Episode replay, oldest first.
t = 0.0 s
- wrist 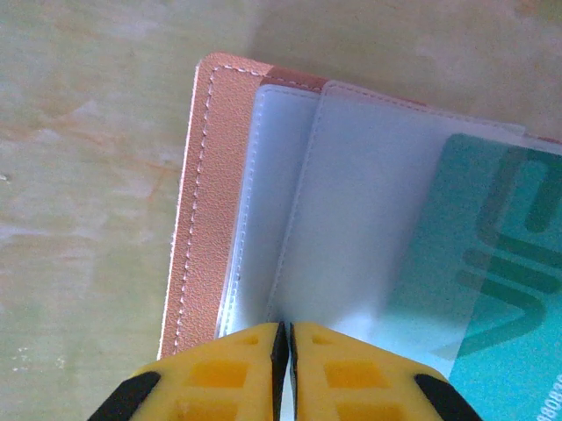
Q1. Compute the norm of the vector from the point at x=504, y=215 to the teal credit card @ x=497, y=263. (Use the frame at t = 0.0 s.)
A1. 0.6 in

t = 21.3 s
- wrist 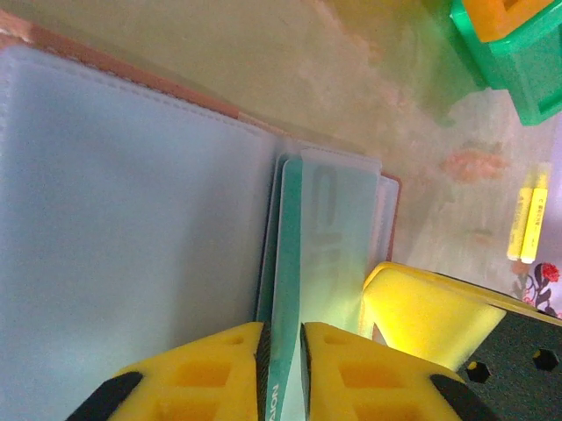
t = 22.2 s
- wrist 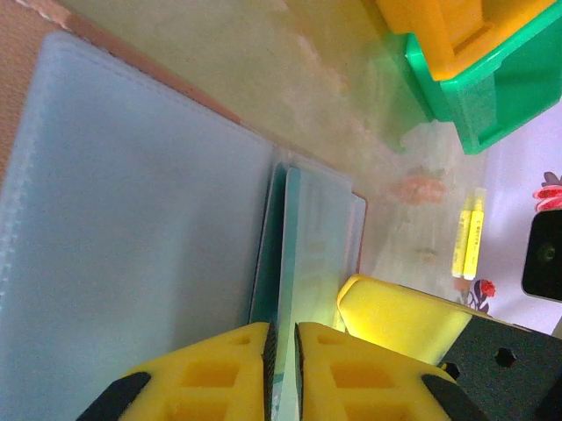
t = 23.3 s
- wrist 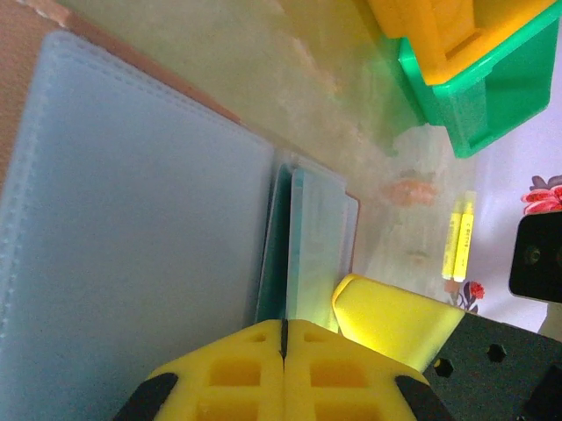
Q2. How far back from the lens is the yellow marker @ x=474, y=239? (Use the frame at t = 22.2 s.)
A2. 19.3 in

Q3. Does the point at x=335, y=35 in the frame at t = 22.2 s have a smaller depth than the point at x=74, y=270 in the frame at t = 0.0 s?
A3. No

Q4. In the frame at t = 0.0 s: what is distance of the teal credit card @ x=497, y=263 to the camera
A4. 4.3 in

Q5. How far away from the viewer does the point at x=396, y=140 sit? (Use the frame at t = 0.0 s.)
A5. 3.8 in

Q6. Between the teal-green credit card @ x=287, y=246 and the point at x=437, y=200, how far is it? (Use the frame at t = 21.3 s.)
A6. 5.7 in

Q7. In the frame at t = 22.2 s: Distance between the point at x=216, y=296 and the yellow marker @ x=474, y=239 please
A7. 19.6 in

